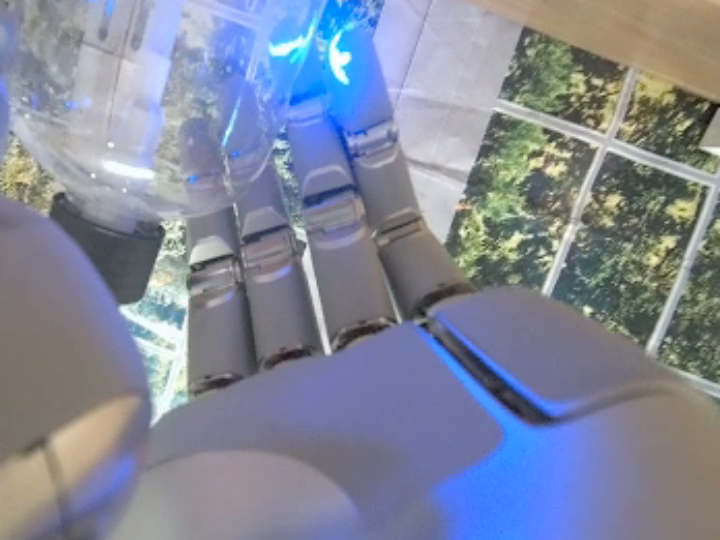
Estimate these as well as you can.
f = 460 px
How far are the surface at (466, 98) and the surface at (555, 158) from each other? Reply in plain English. I'd say 0.118 meters.
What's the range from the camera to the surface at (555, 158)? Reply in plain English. Roughly 0.572 meters from the viewpoint.
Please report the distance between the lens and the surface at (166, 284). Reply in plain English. I'd say 0.558 meters.
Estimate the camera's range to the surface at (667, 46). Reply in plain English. Maybe 0.482 meters.
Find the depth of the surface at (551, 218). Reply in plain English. Depth: 0.584 meters.
